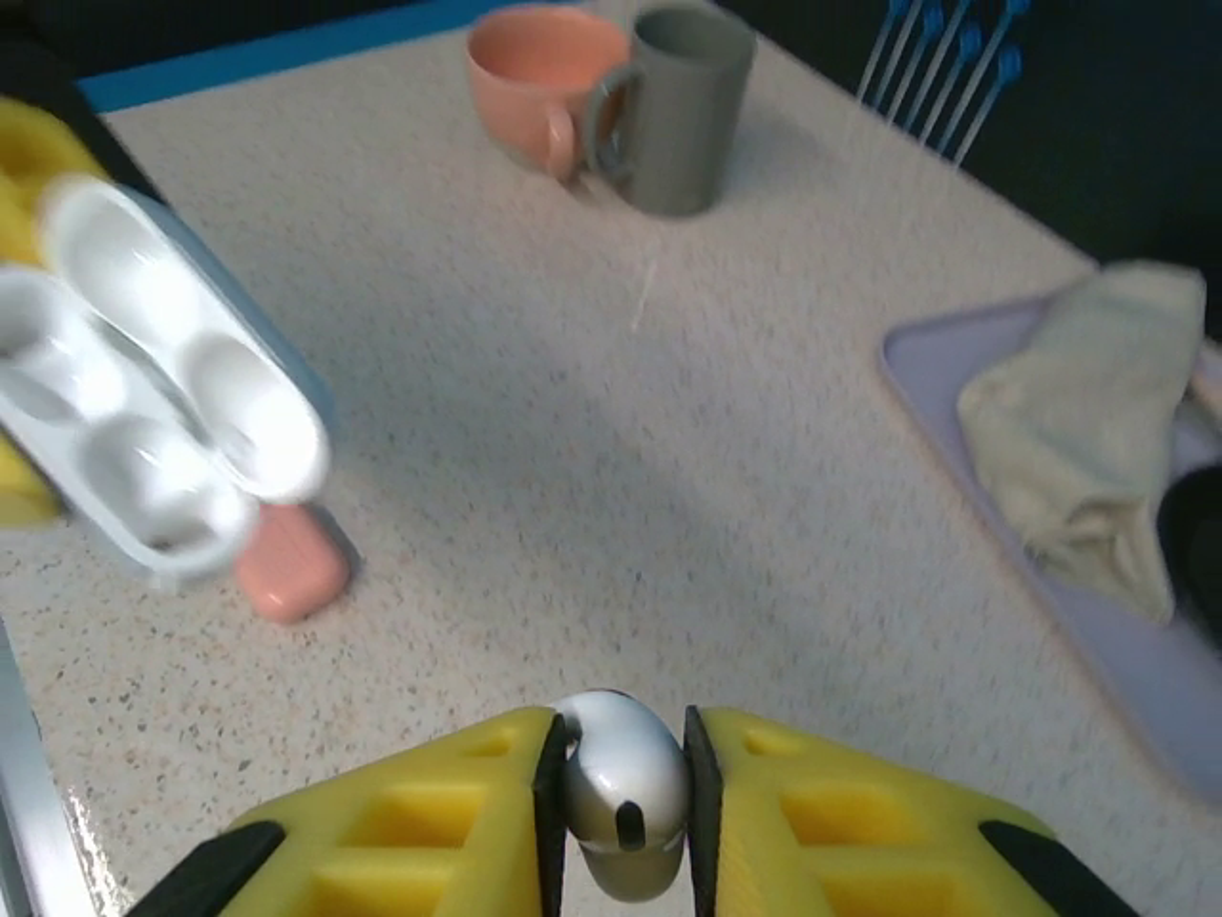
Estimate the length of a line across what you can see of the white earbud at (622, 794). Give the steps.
True size ≈ 1.4 cm
Edges: (562, 799), (688, 790)
Size in pixels = sqrt((688 - 562)^2 + (799 - 790)^2) = 126 px
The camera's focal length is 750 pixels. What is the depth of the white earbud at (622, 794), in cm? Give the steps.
Distance = focal length * true size / size in pixels = 750 * 1.4 / 126 = 8.3 cm
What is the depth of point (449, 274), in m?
0.486
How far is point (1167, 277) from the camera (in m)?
0.472
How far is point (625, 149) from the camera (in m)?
0.502
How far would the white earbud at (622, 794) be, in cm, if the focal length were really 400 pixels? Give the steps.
Distance = focal length * true size / size in pixels = 400 * 1.4 / 126 = 4.4 cm
